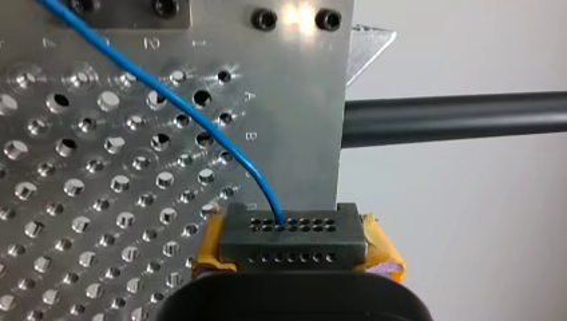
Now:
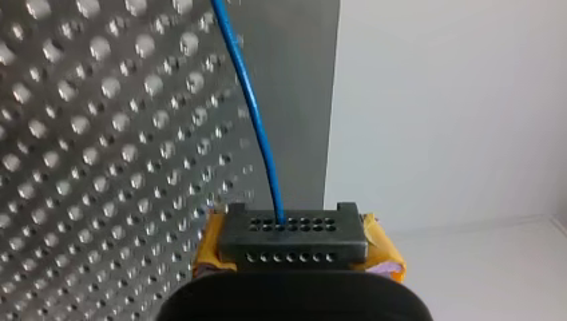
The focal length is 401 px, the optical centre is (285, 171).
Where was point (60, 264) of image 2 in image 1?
out of view
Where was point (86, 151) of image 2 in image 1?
out of view
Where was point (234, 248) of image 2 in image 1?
on the gripper
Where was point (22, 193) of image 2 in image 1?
out of view
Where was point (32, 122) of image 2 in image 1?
out of view
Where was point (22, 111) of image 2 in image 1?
out of view
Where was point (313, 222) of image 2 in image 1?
on the gripper
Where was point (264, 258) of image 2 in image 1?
moved
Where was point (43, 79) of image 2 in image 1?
out of view
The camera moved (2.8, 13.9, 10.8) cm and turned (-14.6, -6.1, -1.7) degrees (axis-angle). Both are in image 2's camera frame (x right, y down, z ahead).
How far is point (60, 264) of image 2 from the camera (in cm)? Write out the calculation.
In image 1: out of view, so can't triangulate
Depth by eye ≈ 26.5 cm
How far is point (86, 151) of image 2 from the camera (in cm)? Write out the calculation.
In image 1: out of view, so can't triangulate
Depth by eye ≈ 21.6 cm
